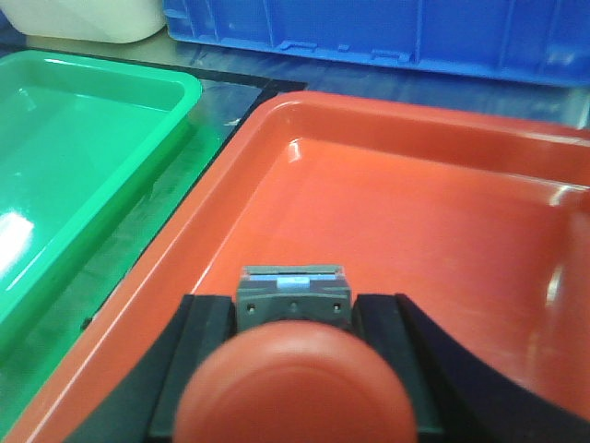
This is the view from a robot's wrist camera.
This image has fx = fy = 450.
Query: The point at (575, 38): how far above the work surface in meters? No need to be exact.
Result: 0.04 meters
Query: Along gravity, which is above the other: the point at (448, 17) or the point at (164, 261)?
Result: the point at (448, 17)
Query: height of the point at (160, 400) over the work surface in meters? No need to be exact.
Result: 0.16 meters
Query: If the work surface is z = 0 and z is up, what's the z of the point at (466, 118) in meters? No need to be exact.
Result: 0.03 meters
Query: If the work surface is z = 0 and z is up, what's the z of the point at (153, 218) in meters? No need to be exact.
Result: 0.00 meters
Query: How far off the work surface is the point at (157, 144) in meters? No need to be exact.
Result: 0.03 meters
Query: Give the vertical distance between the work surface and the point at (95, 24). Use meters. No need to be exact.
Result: 0.03 meters
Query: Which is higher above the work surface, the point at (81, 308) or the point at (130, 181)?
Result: the point at (130, 181)
